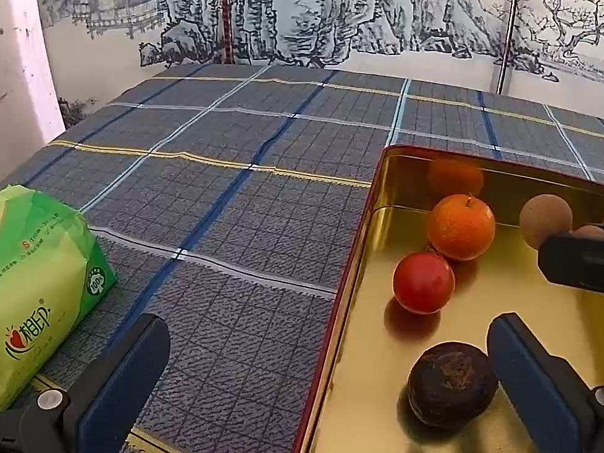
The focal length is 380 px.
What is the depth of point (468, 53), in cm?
58.5
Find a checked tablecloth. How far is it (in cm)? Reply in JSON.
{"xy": [221, 220], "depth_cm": 24.6}
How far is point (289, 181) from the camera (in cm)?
28.6
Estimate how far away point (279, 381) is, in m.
0.15
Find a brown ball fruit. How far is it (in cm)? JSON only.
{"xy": [545, 212], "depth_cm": 13.4}
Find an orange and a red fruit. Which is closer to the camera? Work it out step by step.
Orange: at (460, 227), depth ≈ 20.3 cm
Red fruit: at (423, 283), depth ≈ 17.3 cm
Compare the depths: 17.3 < 20.3
Answer: red fruit
